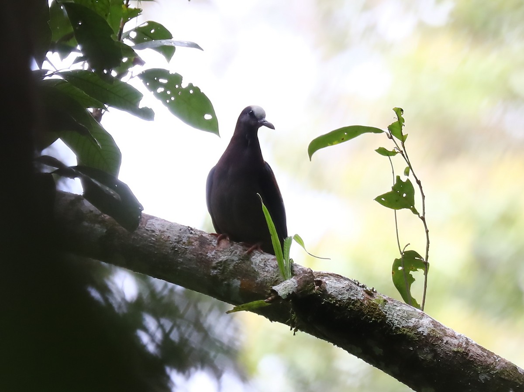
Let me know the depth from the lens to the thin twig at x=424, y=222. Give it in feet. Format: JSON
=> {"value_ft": 3.1}
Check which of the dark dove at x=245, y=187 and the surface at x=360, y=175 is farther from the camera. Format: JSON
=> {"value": "surface at x=360, y=175"}
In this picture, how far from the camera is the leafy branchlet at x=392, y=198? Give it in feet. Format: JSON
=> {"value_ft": 3.0}
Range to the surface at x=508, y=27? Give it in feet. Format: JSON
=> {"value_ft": 5.0}
